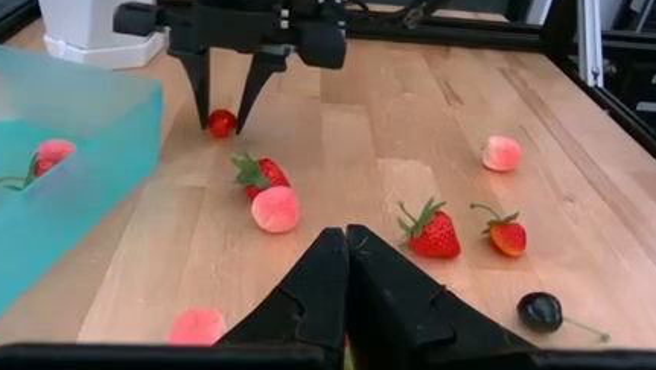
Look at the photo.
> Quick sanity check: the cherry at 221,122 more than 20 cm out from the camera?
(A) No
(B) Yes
B
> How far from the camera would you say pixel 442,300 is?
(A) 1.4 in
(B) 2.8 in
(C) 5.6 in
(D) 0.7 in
B
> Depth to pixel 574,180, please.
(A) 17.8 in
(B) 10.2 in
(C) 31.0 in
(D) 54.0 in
A
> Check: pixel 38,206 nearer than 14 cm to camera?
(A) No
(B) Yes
A
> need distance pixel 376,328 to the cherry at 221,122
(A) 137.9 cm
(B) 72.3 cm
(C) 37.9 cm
C
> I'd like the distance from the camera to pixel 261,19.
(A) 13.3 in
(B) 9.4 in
A
